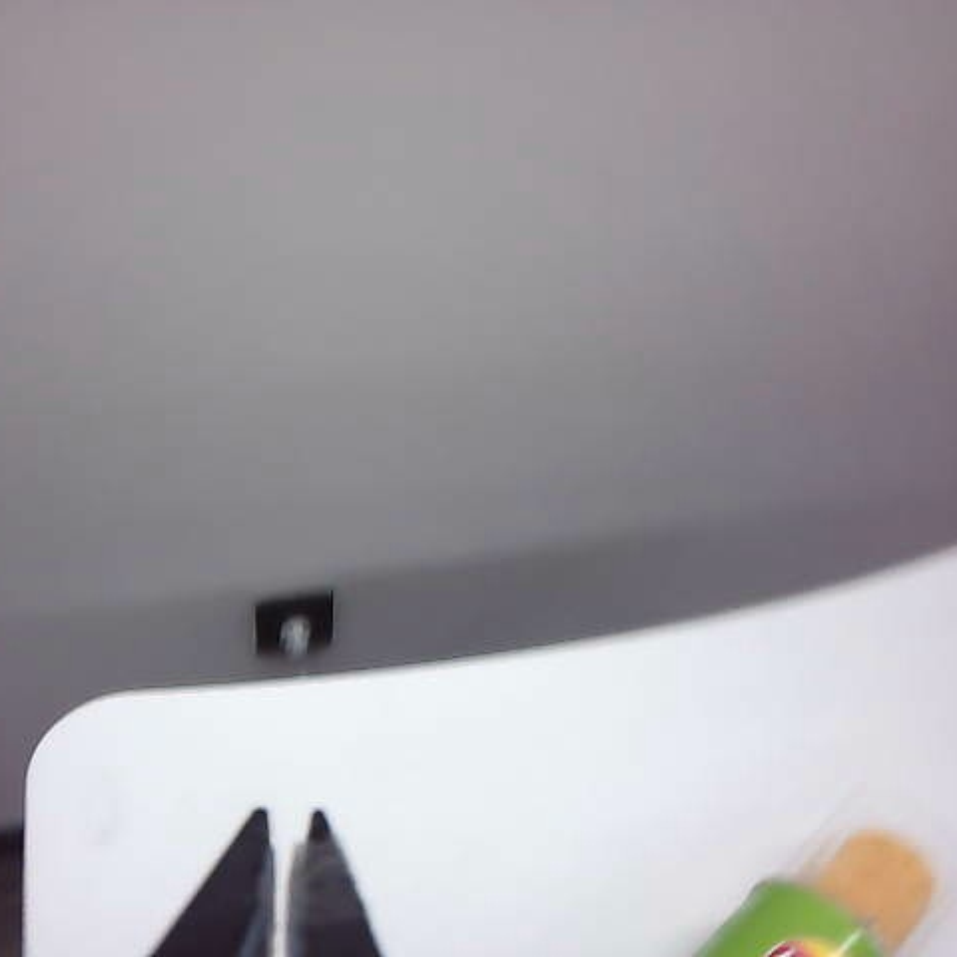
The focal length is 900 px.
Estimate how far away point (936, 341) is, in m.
0.949
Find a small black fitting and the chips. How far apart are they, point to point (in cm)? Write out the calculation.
Small black fitting: pixel (296, 627), depth ≈ 98.9 cm
Chips: pixel (882, 878), depth ≈ 39.2 cm
Gap in the image plane ≈ 30.4 cm
Depth gap = 98.9 − 39.2 = 59.7 cm
Straight-line distance = √(gap in the image plane² + depth gap²) = √(30.4² + 59.7²) = 67.0 cm
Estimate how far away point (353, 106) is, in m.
0.647
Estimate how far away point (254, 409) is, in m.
0.798
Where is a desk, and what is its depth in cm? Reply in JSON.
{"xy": [519, 756], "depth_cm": 50.2}
